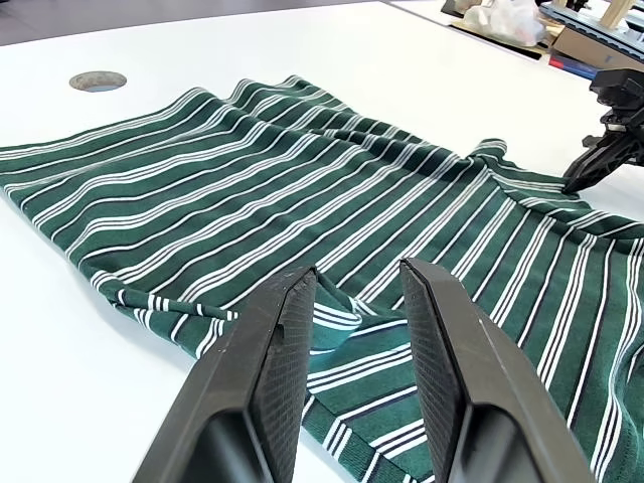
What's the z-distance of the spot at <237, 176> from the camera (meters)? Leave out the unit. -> 0.293
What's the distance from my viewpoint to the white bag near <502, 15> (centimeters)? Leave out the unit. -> 70.4
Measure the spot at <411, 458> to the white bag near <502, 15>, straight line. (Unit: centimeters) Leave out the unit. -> 93.4
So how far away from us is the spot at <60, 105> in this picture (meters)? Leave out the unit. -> 0.312
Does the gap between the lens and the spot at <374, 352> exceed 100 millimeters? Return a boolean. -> true
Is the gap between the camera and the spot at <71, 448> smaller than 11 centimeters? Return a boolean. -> false
